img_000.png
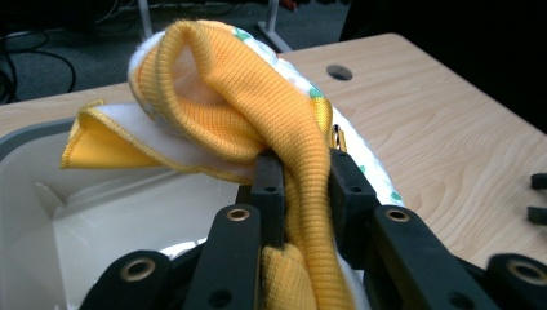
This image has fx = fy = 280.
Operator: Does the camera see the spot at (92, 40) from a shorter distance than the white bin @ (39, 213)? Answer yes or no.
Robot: no
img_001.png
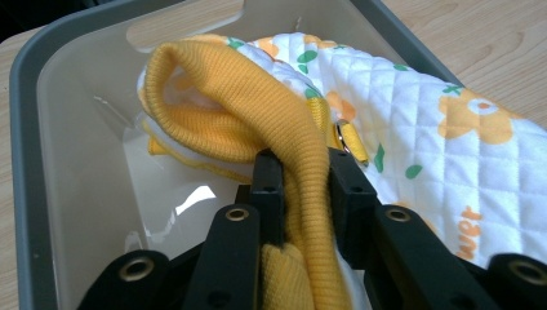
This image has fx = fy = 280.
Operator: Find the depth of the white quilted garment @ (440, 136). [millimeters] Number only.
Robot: 98
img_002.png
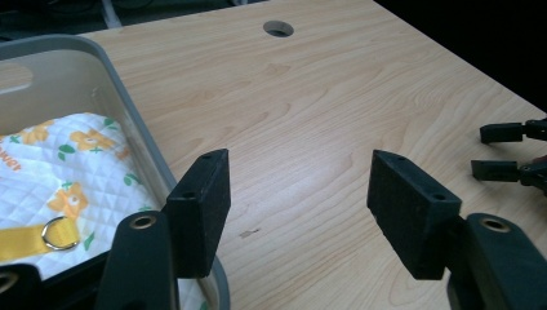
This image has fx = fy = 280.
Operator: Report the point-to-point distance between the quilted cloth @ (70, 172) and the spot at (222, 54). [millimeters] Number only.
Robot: 244
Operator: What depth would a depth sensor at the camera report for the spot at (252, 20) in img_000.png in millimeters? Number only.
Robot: 1891
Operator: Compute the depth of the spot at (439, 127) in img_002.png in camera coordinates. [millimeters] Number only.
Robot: 359
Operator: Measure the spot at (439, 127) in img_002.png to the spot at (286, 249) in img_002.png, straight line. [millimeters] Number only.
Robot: 262
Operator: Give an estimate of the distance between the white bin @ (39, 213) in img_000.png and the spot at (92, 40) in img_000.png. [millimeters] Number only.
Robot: 1607
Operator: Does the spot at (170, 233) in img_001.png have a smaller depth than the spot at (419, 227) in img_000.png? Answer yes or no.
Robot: no
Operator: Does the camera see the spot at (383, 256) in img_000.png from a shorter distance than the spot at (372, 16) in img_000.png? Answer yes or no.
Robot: yes
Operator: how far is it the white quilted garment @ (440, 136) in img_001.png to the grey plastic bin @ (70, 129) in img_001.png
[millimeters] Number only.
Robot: 187
